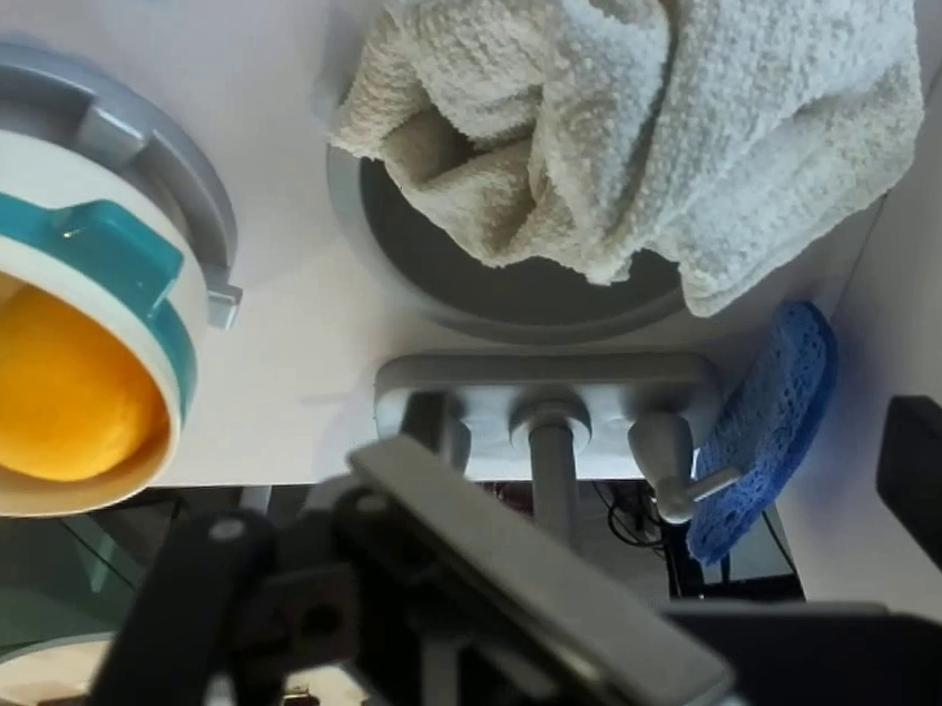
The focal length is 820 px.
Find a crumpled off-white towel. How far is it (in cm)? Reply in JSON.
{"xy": [687, 94], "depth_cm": 17.5}
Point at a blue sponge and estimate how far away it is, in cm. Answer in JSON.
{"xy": [767, 427], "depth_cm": 32.1}
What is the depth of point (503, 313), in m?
0.341
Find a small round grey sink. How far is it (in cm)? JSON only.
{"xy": [511, 294], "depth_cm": 33.4}
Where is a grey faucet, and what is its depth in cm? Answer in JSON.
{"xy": [555, 460], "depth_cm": 35.5}
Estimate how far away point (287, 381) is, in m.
0.373
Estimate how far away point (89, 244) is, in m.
0.215
